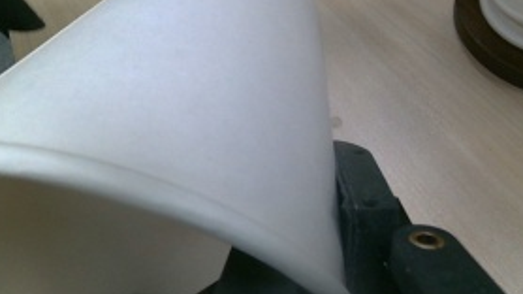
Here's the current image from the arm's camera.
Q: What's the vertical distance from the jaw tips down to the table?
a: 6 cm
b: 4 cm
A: a: 6 cm
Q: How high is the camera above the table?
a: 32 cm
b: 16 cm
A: b: 16 cm
